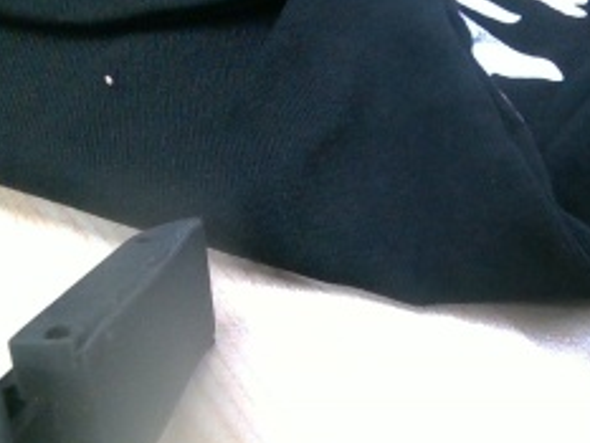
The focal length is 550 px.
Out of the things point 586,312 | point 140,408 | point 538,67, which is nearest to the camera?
point 140,408

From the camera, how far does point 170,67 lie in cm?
10.8

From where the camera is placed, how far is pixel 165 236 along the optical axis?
0.09 meters

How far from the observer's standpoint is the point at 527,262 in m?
0.08

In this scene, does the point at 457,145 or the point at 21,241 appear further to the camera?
the point at 21,241

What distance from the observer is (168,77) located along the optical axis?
0.11 m

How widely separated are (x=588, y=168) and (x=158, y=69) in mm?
85

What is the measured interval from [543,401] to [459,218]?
0.119ft

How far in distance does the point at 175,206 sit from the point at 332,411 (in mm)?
45

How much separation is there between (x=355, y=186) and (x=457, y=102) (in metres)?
0.02

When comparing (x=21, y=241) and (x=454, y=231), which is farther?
(x=21, y=241)

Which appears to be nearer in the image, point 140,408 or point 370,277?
point 140,408

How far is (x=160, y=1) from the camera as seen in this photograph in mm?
111

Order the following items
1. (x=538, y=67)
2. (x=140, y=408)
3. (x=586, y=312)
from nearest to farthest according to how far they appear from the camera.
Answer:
(x=140, y=408) → (x=586, y=312) → (x=538, y=67)

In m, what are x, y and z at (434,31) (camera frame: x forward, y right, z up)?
(0.094, 0.025, 0.034)

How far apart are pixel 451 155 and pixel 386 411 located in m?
0.05

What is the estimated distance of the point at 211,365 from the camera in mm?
104

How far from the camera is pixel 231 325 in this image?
0.11 metres

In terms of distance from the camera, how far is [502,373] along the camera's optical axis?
94mm

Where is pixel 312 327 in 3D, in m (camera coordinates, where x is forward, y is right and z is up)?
(0.104, 0.004, -0.020)

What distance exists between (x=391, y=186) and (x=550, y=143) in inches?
1.61

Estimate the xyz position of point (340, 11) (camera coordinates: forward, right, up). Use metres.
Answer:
(0.102, 0.009, 0.039)

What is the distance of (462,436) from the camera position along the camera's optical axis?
90mm
